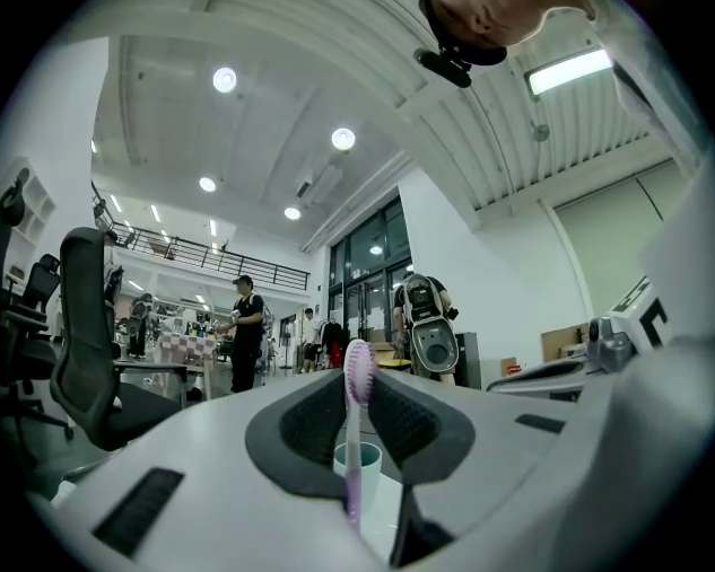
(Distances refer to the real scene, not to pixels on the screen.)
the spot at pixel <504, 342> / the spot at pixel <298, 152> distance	20 feet.
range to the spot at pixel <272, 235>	20 feet.
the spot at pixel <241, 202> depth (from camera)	17 feet.
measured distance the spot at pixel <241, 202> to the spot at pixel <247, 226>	3 feet.
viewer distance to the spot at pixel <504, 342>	6 feet.
